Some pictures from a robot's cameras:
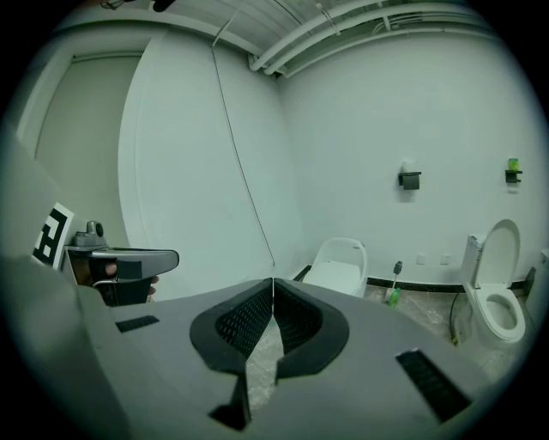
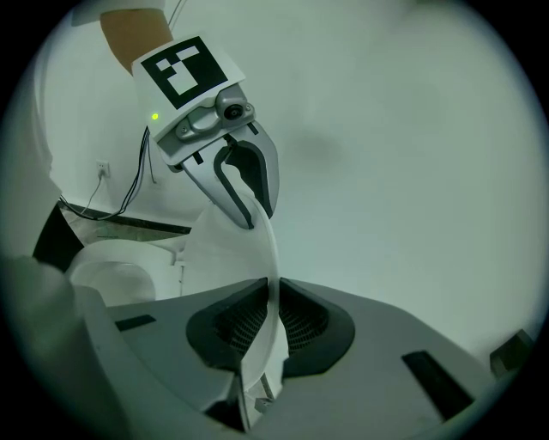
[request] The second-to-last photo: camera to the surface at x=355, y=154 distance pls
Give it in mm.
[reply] approx. 1036 mm
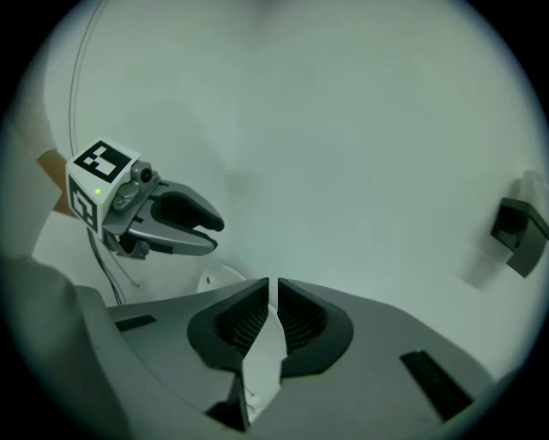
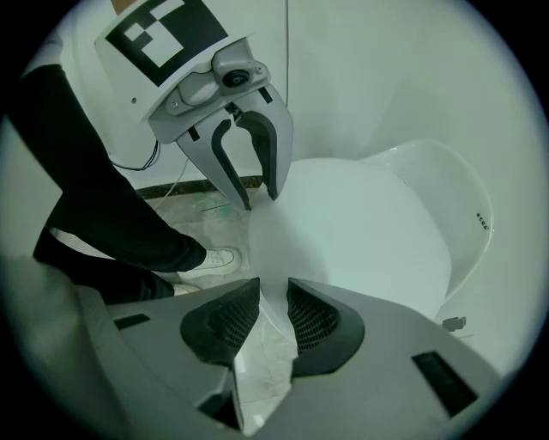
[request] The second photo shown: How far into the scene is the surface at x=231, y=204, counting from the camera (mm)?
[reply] approx. 130 mm
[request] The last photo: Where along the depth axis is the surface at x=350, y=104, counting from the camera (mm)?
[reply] approx. 447 mm
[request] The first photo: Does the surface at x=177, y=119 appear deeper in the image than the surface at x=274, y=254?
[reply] nope
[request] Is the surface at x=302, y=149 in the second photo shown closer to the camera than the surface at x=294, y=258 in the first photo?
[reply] yep
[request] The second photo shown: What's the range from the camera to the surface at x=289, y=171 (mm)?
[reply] approx. 646 mm
